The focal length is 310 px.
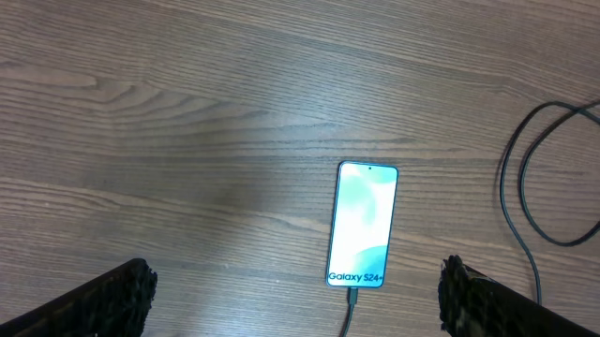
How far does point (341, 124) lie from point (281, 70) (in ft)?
0.311

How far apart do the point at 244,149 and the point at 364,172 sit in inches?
5.77

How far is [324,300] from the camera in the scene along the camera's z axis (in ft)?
1.283

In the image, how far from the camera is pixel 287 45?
1.156ft

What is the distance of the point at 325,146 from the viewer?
1.215 feet

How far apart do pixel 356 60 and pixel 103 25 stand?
11.14 inches

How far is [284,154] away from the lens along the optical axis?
14.35 inches

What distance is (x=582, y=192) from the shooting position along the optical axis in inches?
16.93

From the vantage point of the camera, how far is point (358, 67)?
0.367 metres

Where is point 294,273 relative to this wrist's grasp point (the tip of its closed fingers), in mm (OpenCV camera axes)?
(-6, 98, 286)

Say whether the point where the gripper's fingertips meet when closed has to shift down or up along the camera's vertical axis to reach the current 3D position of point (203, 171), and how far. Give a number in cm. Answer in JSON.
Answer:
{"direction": "up", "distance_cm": 3.1}

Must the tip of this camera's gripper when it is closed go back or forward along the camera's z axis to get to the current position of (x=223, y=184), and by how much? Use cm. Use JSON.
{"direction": "forward", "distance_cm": 26.3}

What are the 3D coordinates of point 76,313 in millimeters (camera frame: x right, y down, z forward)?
(-49, 31, 66)

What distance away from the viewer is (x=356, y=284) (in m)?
0.386

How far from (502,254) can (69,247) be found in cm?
54.9

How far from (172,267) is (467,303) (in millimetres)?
349

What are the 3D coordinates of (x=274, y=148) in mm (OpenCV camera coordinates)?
(-31, -24, 362)

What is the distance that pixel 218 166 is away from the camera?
1.165 ft

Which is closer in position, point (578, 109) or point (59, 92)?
point (59, 92)

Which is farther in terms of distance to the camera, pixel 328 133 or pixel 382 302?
pixel 382 302

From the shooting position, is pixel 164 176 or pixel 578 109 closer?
pixel 164 176

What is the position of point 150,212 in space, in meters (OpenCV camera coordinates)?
(-0.173, 0.050, 0.350)

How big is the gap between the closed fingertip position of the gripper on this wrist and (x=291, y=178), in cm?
27.4

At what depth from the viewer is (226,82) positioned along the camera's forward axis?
1.139 feet

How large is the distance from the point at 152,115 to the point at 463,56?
385mm
